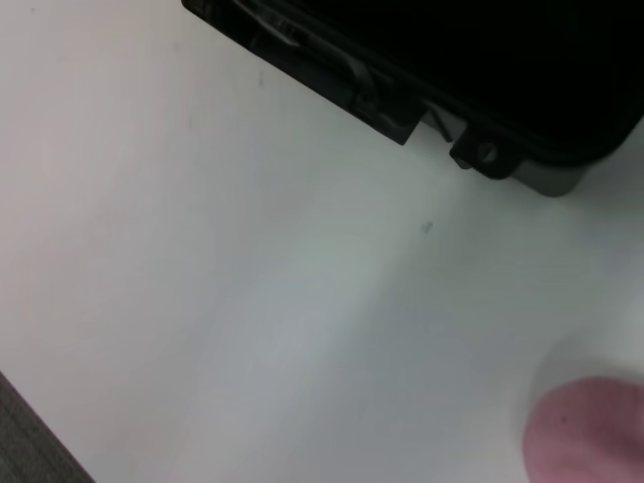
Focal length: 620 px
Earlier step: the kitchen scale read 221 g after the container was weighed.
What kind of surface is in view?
It is a smooth, whitish surface with a few small dark marks on it.
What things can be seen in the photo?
There is a black plastic object, a blurry pink rounded object, and a dark grey strip in a corner, around a pale surface.
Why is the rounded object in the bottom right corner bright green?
It isn't green; the rounded object in the bottom right corner is pink.
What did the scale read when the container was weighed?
The scale read 221 g.
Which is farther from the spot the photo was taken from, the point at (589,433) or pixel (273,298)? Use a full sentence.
Between the point at (589,433) and pixel (273,298), the more distant from the lens is pixel (273,298).
